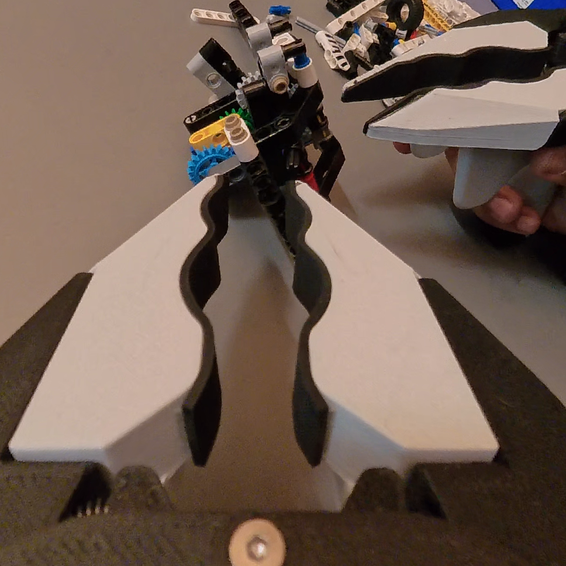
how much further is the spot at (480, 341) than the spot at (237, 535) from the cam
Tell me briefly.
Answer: Around 29 millimeters, I think.
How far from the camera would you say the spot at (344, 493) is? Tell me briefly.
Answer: About 178 millimeters from the camera.
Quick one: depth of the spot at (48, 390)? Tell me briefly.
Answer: Roughly 72 millimeters.
